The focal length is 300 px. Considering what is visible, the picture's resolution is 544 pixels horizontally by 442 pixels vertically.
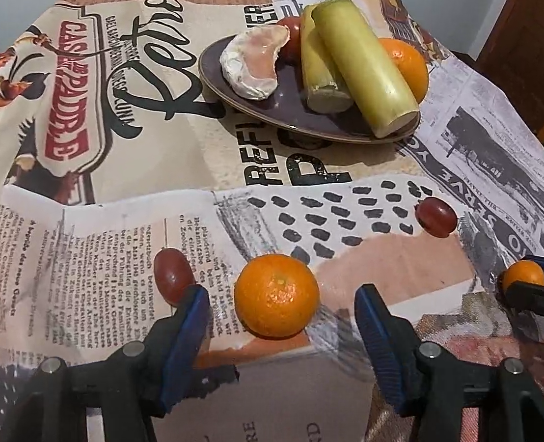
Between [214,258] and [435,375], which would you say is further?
[214,258]

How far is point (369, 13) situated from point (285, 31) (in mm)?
225

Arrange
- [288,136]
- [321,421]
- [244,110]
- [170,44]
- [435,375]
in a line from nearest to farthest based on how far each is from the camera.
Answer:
[435,375]
[321,421]
[244,110]
[288,136]
[170,44]

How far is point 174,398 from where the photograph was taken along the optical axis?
0.233ft

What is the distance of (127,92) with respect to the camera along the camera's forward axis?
209 millimetres

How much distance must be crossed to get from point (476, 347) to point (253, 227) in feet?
0.49

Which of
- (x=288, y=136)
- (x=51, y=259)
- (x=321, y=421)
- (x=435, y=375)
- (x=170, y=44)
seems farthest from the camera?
(x=170, y=44)

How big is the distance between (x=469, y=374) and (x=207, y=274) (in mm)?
123

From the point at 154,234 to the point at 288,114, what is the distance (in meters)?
0.12

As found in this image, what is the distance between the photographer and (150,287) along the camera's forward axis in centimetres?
14.1

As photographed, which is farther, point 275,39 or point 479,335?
point 275,39

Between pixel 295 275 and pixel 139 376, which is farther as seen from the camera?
pixel 295 275

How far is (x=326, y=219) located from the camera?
17.4cm

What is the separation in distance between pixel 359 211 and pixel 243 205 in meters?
0.07

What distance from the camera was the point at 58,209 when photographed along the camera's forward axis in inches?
6.07

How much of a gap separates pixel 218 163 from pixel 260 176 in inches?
1.13

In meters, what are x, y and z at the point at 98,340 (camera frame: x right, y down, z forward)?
(-0.084, 0.058, 0.120)

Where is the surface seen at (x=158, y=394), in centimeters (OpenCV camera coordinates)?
(-2.9, 4.4, 6.4)

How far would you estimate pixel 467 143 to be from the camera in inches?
9.56

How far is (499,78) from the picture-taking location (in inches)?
57.38

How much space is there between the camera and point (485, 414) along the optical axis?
0.06m

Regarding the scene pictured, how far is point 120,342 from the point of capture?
121 mm

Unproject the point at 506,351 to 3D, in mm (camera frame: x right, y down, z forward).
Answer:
(144, 83, 131)
